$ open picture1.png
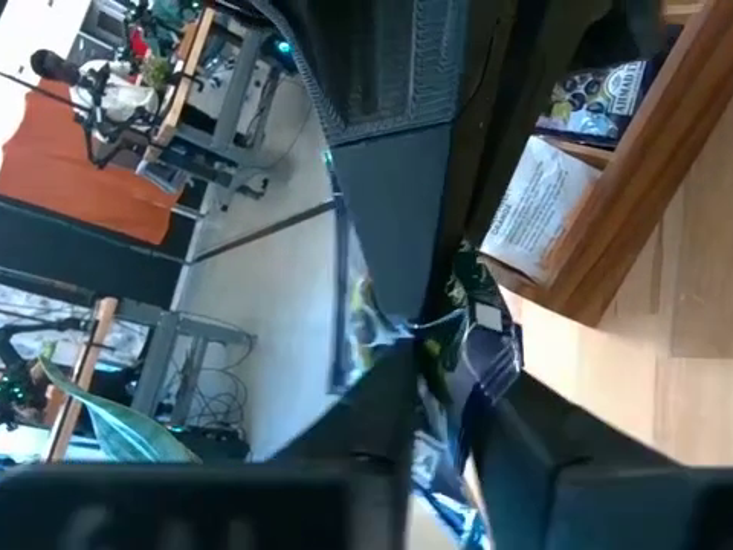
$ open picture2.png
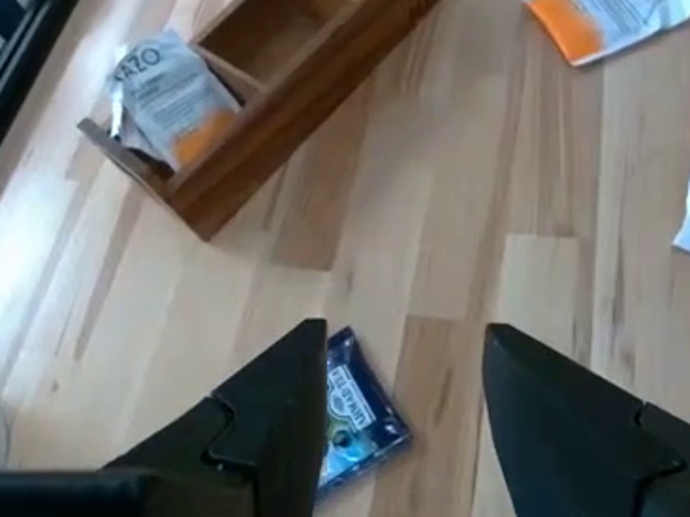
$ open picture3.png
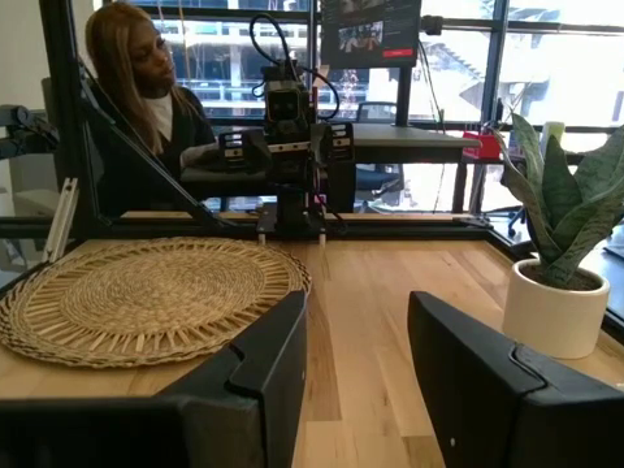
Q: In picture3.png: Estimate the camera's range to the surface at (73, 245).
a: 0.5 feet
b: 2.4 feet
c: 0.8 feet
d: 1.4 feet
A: b
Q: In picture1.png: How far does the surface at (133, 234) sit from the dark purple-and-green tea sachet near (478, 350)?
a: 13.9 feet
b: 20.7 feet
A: a
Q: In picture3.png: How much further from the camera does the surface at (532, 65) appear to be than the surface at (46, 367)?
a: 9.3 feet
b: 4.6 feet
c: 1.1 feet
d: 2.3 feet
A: a
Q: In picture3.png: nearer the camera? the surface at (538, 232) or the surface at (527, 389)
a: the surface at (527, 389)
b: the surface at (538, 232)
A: a
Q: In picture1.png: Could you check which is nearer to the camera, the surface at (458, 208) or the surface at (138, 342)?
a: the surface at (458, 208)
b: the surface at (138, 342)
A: a
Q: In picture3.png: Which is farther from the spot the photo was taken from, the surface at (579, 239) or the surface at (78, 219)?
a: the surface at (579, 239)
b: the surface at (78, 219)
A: b
